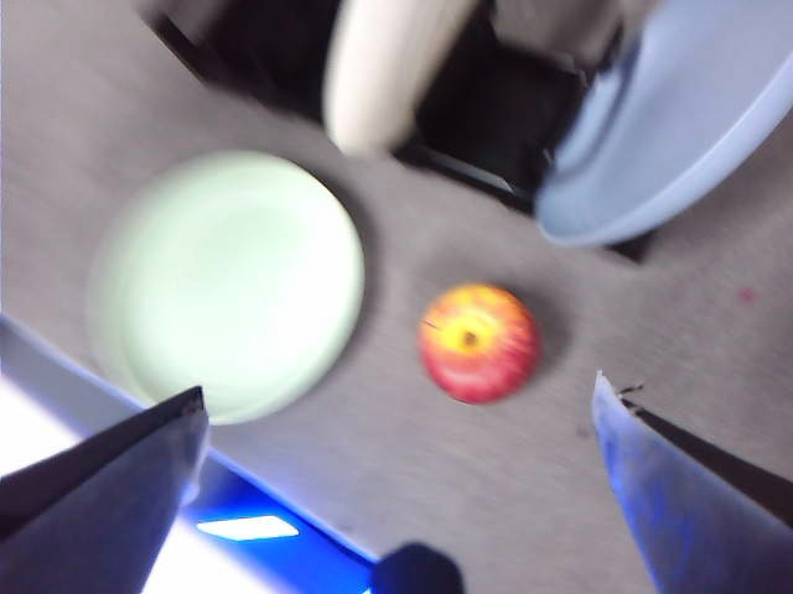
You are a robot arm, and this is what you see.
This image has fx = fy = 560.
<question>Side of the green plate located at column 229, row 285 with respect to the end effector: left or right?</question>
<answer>left</answer>
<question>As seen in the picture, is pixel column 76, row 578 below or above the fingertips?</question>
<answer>below</answer>
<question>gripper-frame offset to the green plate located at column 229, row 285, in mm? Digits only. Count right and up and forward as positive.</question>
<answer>-133, -74, 283</answer>
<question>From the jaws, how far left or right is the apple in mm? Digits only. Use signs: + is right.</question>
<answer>43</answer>
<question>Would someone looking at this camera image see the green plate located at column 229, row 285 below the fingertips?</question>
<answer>no</answer>
